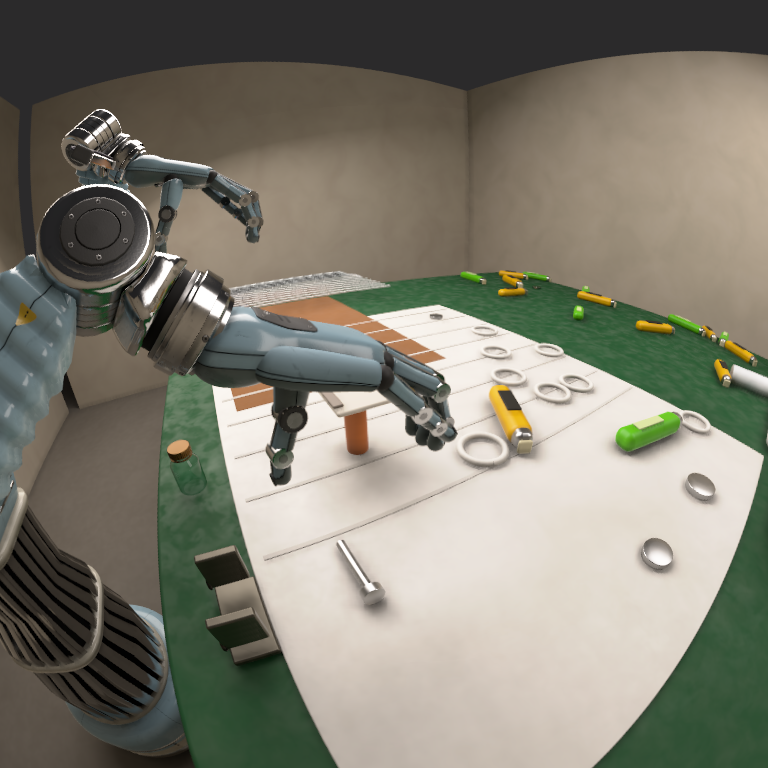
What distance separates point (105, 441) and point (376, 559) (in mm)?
2351

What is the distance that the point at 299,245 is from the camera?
272.5cm

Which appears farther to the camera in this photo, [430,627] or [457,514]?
[457,514]

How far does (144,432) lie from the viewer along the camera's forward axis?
1.975 m

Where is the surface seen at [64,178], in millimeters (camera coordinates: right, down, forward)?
(-2361, -1519, 1538)

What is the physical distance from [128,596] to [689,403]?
2.039 meters

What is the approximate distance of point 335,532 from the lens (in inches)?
19.10

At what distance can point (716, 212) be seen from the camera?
4.325ft

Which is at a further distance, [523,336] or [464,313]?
[464,313]

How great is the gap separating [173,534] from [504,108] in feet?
12.252

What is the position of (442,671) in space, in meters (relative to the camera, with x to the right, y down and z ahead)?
(0.064, 0.312, 0.294)

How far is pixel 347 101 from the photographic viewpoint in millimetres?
2344

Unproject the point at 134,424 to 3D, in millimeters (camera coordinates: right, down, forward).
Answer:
(-1753, 285, 2059)

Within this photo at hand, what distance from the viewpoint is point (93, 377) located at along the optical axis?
88.06 inches

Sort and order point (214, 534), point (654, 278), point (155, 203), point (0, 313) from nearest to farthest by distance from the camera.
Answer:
point (0, 313)
point (214, 534)
point (654, 278)
point (155, 203)

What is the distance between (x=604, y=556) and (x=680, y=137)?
260.6cm

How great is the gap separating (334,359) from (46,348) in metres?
0.154

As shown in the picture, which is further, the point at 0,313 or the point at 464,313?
the point at 464,313

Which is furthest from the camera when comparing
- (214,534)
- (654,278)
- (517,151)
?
(517,151)

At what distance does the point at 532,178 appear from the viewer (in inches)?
99.99

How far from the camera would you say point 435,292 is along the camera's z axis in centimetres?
192.5

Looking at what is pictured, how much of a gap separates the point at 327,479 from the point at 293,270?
8.348 ft

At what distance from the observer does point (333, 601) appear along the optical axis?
1.255ft
